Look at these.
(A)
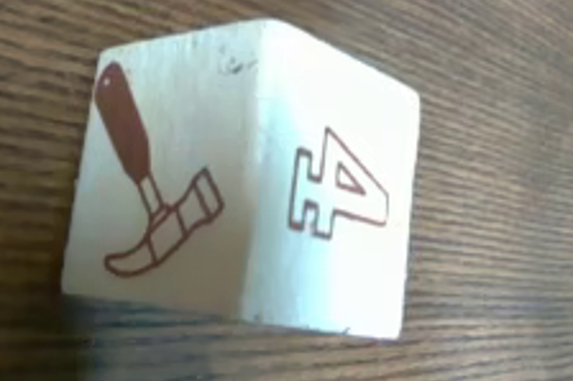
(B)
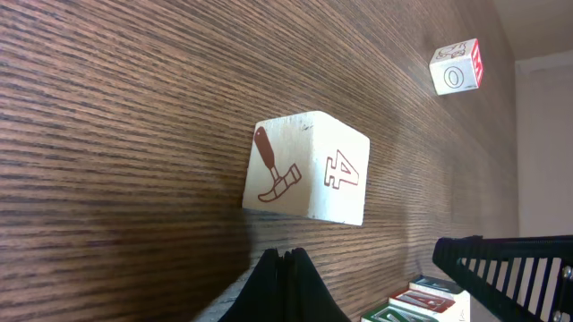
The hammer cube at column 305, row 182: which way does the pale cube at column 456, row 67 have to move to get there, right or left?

left

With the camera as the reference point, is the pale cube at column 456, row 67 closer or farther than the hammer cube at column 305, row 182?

farther

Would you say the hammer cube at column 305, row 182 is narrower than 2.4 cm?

no

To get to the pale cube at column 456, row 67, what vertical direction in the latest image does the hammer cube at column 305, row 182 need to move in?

up

